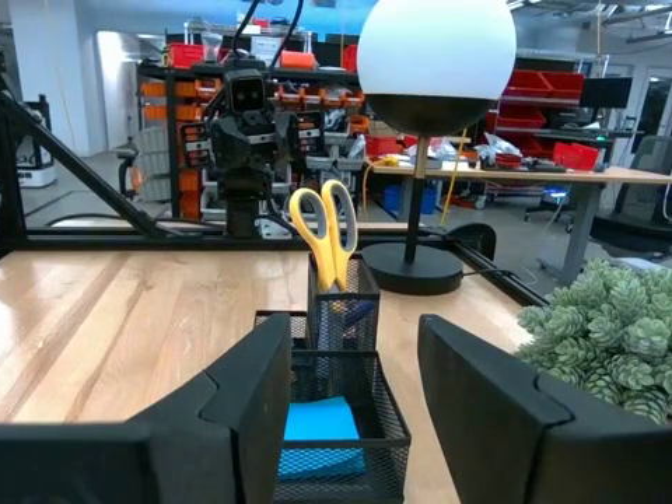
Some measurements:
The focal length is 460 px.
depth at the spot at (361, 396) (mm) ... 359
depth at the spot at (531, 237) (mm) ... 3892
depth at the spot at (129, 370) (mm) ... 400
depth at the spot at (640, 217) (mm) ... 2833
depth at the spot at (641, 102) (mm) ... 4946
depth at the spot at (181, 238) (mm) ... 720
